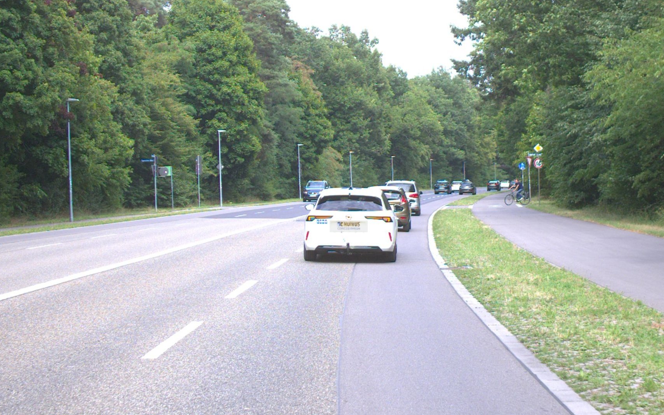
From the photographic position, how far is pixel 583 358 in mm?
11494

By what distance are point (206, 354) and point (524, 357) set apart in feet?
9.20

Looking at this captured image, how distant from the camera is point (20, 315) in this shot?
49.3 feet

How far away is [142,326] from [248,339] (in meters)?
1.59

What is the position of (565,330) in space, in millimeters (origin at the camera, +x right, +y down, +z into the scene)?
(2391, 1247, 13634)

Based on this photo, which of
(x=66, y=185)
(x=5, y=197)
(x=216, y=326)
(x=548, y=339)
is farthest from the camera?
(x=66, y=185)

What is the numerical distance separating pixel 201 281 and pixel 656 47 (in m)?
24.3

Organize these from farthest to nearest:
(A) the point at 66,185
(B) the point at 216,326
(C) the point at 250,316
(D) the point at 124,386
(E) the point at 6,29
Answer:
1. (A) the point at 66,185
2. (E) the point at 6,29
3. (C) the point at 250,316
4. (B) the point at 216,326
5. (D) the point at 124,386

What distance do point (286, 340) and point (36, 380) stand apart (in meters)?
3.19

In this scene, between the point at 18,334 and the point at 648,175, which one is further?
the point at 648,175

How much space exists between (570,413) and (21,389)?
3876 millimetres

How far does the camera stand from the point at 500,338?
13.2m

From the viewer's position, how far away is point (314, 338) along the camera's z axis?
1293 centimetres

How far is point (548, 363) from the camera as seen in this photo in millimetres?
11403

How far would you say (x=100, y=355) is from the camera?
37.8 ft

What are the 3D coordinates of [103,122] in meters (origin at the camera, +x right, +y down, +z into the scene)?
(-10.74, -4.00, 62.57)

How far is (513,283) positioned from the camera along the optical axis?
1958cm

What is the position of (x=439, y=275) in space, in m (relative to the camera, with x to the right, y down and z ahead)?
(1.78, 1.12, 22.15)

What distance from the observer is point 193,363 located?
36.1 feet

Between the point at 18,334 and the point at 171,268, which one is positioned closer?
the point at 18,334

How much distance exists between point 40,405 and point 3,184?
157ft

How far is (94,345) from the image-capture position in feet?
40.3

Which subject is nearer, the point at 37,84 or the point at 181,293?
the point at 181,293
